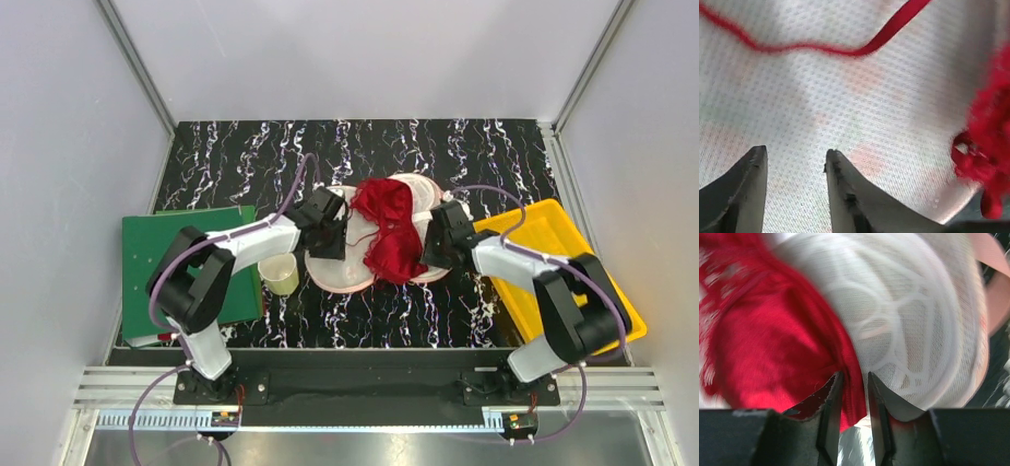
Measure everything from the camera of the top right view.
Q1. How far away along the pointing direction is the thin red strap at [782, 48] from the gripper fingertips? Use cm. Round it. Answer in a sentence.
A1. Ignoring sideways offset, the thin red strap at [782, 48] is ahead of the fingertips along the gripper's pointing direction by 4 centimetres.

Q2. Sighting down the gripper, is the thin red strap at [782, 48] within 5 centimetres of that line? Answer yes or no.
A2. yes

